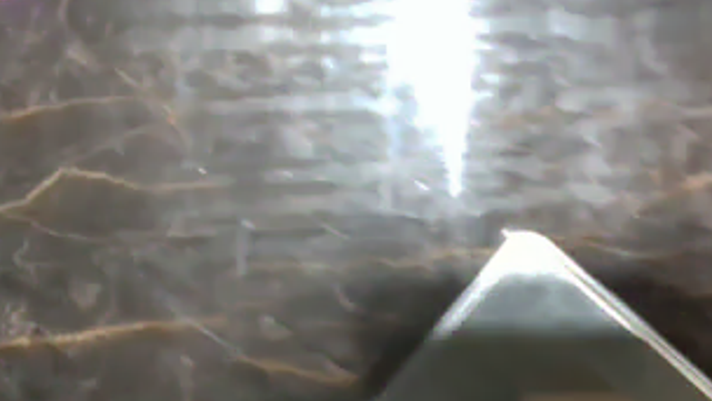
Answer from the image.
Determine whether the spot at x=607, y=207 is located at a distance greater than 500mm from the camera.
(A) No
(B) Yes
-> (A)
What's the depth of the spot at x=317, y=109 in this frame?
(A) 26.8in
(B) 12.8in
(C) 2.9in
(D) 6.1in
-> (B)
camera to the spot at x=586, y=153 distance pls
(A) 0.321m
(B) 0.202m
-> (A)
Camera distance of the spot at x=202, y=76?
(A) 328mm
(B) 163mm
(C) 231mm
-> (A)
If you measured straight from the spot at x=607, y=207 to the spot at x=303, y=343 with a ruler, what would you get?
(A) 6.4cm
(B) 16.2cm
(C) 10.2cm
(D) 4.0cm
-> (C)
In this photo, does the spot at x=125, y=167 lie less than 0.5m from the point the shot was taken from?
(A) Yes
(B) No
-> (A)
